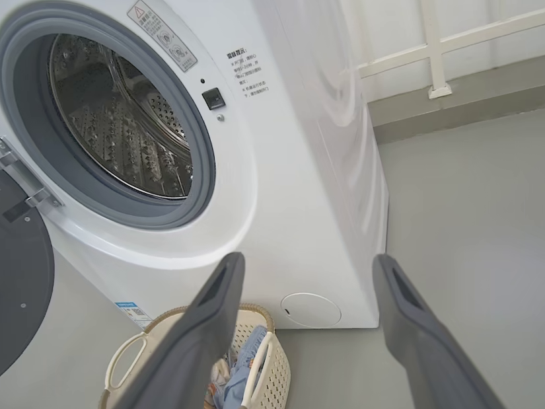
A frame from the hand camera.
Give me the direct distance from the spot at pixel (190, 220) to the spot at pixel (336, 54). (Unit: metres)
Approx. 0.354 m.

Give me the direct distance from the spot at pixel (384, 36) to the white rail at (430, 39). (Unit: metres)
Approx. 0.146 m.

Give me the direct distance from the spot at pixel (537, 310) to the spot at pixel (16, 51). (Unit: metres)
Approx. 0.821 m.

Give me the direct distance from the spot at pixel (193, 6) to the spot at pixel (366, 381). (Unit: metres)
Approx. 0.546 m.

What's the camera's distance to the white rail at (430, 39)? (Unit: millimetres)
Approx. 972 mm.

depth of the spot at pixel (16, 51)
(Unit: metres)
Approx. 0.431 m.

